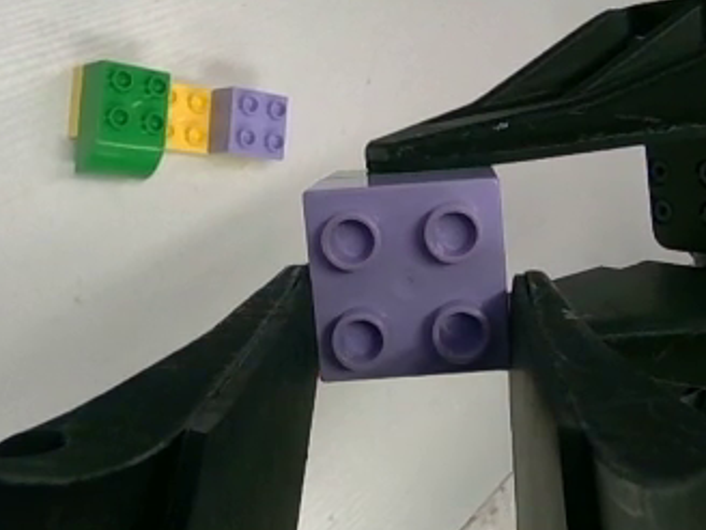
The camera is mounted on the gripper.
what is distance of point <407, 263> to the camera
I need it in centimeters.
14.0 cm

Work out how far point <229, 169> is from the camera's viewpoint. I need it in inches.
16.9 in

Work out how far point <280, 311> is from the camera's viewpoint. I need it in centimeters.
12.2 cm

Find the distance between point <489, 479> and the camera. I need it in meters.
0.571 m

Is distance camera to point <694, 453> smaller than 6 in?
yes

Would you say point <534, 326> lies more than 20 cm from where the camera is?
no

